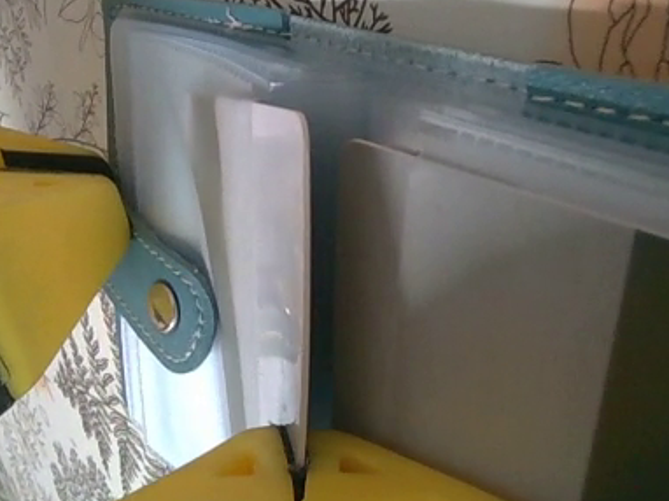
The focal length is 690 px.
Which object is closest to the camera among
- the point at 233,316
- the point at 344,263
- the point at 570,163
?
the point at 570,163

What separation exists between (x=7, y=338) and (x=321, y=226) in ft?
0.191

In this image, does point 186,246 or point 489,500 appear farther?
point 186,246

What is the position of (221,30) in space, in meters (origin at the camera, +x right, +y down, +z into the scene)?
(-0.018, -0.036, 0.108)

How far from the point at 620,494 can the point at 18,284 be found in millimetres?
91

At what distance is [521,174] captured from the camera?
6.8 cm

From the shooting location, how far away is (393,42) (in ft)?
0.279

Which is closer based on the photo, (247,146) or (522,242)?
(522,242)

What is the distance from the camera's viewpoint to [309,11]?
99 mm

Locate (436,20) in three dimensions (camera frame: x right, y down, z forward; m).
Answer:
(0.013, -0.028, 0.084)

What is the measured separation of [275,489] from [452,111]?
0.045 metres

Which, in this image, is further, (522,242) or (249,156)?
(249,156)

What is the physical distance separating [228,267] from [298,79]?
3.3cm

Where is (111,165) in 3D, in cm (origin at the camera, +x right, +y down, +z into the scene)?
(-4.8, -1.8, 14.3)

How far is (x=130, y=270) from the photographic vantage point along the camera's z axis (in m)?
0.139

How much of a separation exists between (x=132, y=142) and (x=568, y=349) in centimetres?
9.6

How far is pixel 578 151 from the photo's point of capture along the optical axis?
0.213 ft

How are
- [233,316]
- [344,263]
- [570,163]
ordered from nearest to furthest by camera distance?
[570,163] < [344,263] < [233,316]

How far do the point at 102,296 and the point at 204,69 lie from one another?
0.096 metres

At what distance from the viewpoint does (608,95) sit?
0.065 m

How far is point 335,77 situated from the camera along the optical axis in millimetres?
85

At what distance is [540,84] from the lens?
0.069 m

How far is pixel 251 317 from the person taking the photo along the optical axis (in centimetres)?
9.9
